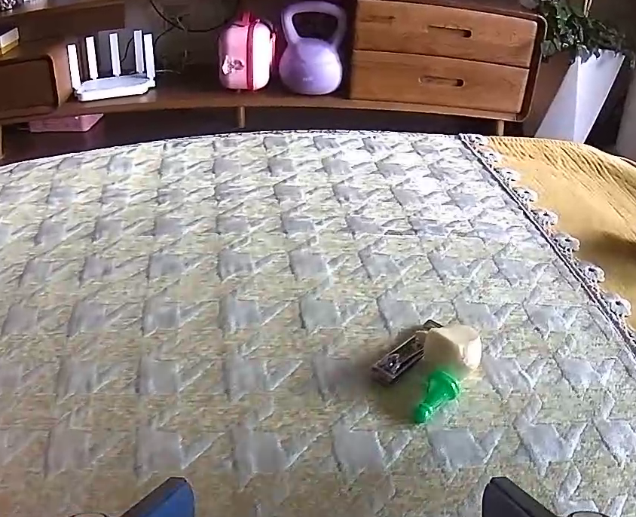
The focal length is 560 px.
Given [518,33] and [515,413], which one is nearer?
[515,413]

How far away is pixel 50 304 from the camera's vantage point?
1.010ft

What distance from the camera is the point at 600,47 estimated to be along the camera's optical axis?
1.41 meters

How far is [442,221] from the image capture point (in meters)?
0.39

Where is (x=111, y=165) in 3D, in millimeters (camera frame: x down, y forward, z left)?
(-80, 437, 167)

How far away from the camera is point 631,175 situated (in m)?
0.49

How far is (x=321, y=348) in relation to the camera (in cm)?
28.6

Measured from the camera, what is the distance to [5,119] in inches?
59.47

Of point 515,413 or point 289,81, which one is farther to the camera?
point 289,81

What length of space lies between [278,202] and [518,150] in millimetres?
255

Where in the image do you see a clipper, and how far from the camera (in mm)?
(400, 362), 271 mm

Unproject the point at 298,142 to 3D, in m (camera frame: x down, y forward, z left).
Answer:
(-0.102, 0.489, 0.018)

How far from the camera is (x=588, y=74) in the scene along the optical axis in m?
1.47

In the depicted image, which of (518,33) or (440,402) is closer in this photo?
(440,402)

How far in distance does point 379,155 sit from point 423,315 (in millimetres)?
207

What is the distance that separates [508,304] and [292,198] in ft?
0.56

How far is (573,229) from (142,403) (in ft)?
1.08

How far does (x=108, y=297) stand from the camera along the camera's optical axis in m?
0.32

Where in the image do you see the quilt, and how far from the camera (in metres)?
(210, 302), 0.313 metres
